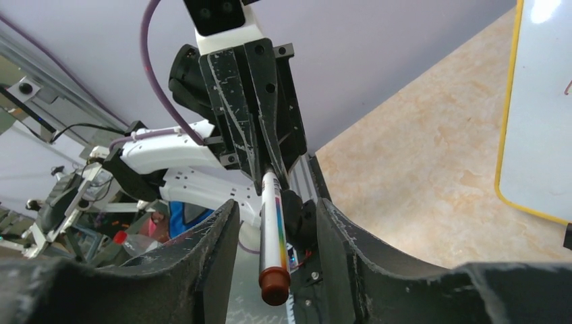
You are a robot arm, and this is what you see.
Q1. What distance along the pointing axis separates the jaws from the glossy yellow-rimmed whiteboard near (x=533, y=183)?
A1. 13.2 centimetres

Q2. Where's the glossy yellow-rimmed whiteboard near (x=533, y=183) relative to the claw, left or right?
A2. right

